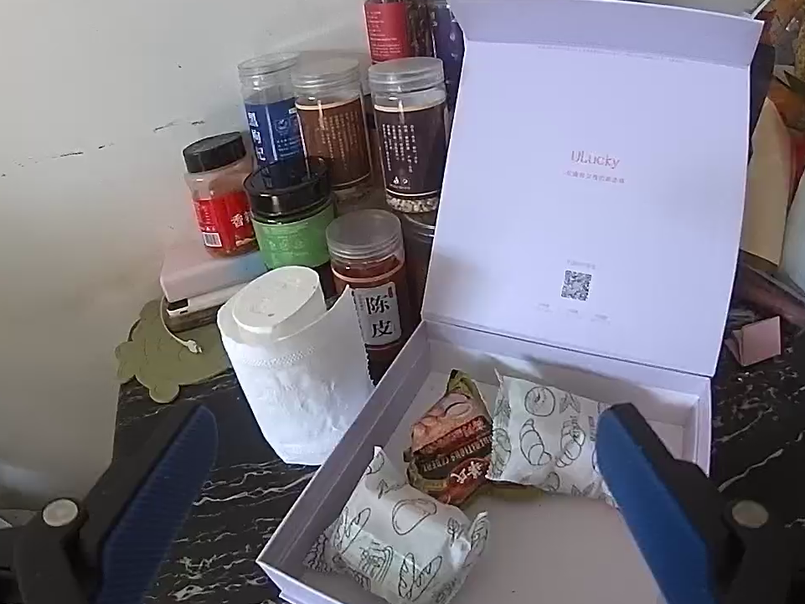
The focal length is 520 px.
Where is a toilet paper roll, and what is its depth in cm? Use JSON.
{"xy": [305, 384], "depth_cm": 30.9}
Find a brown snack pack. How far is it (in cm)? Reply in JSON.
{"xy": [449, 448], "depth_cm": 31.7}
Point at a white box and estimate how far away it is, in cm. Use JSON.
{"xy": [602, 120], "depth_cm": 34.1}
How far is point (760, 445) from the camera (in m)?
0.309
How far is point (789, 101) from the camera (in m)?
0.509
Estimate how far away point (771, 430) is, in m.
0.317
